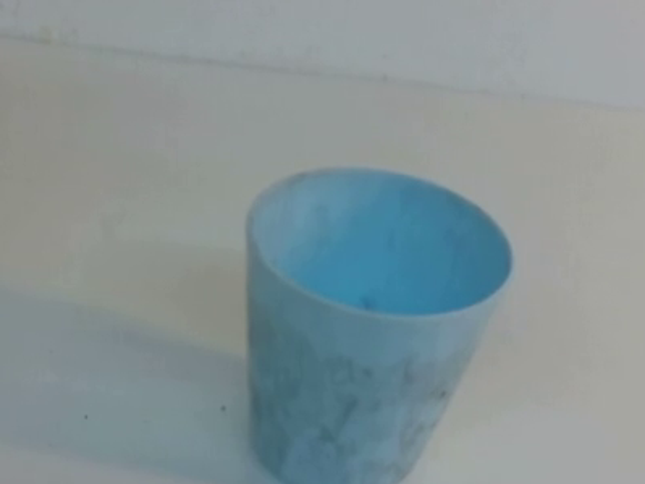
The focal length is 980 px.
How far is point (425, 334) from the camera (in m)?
0.28
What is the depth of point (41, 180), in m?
0.46
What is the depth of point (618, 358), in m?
0.41
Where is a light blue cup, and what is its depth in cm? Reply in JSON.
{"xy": [375, 327], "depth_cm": 27.2}
